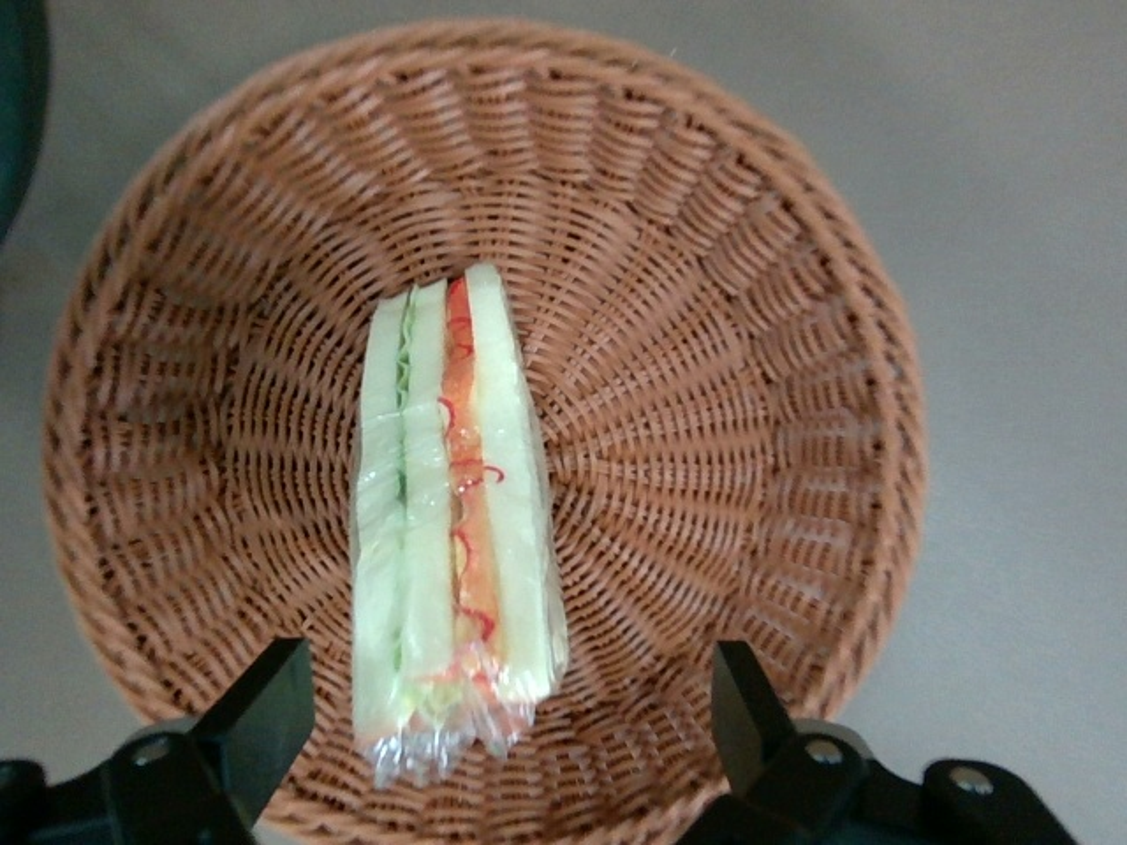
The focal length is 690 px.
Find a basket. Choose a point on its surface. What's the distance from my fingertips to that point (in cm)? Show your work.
Where the fingertips would meet: pixel (517, 650), depth ≈ 16.3 cm
Basket: pixel (740, 352), depth ≈ 26.5 cm
Forward = object depth − fingertip depth = 26.5 − 16.3 = 10.2 cm
Right of the fingertips ≈ 7.9 cm
Down from the fingertips ≈ -8.3 cm
Total distance = √(forward² + right² + down²) = √(10.2² + 7.9² + (-8.3)²) = 15.3 cm
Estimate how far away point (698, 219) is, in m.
0.25
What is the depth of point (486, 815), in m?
0.26
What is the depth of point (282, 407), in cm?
26.1
